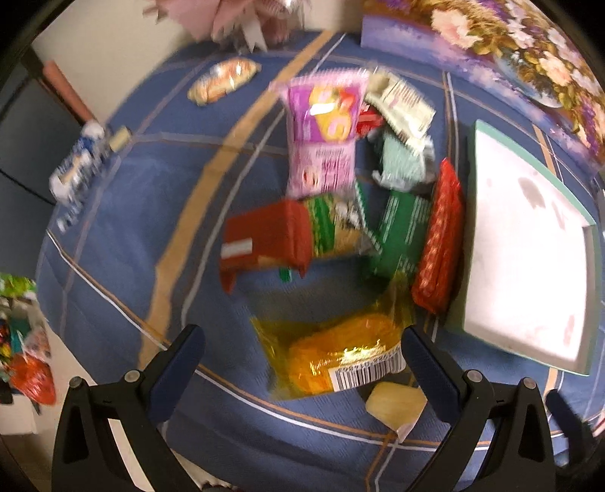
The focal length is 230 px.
**The surface at (236, 446) — depth in inches?**
5.7 inches

**How far is the surface at (198, 447) from where the picture was taken in inches?**
5.7 inches

**how far away is the surface at (394, 291) from the camera in this shot
Answer in inches.**
5.5 inches

**Report the depth value at the surface at (267, 215). Answer in inches.**
5.8 inches

**Tell me the distance from the viewpoint to the surface at (443, 283). Answer in inches.**
5.5 inches

